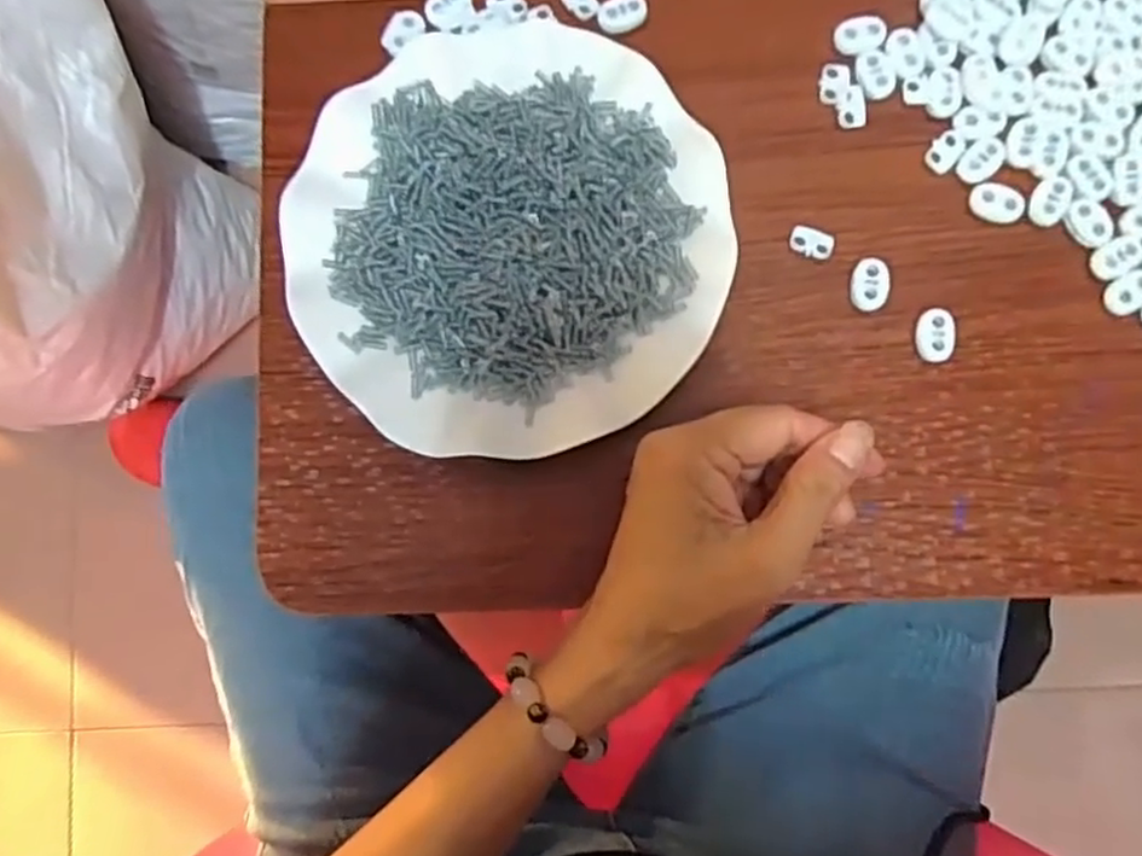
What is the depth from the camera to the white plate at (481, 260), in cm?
35.3
